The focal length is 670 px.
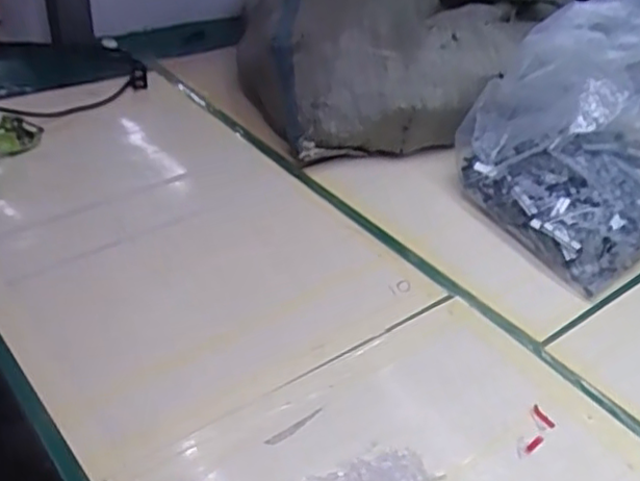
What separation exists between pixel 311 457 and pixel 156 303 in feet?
0.572

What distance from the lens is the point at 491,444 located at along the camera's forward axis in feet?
1.485

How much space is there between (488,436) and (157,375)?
238mm

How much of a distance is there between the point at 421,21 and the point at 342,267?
1.120 feet

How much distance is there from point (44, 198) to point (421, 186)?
0.379 meters

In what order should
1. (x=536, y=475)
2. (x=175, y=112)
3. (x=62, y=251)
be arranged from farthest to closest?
1. (x=175, y=112)
2. (x=62, y=251)
3. (x=536, y=475)

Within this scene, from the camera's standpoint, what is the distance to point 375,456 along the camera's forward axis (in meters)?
0.435

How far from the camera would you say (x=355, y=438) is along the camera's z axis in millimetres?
445

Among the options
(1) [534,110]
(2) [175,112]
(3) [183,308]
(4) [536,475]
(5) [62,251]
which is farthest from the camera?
(2) [175,112]

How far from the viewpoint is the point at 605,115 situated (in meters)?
0.637

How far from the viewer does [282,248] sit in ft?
1.975

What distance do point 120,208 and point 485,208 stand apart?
1.172 ft

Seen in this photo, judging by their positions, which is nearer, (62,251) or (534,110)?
(62,251)

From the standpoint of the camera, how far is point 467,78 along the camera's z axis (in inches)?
29.81

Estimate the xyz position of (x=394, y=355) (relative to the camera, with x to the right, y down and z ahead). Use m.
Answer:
(0.058, 0.089, 0.512)

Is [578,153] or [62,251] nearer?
[62,251]

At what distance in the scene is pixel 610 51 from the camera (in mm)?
638

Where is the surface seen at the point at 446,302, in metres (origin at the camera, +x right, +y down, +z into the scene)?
(0.109, 0.053, 0.564)

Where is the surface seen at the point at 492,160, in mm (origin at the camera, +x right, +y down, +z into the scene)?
(181, -83, 693)

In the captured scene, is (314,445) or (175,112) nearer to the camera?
(314,445)

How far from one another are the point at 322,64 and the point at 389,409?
40.3cm

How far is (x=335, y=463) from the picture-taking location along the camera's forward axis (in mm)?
428

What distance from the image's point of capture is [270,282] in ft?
1.845
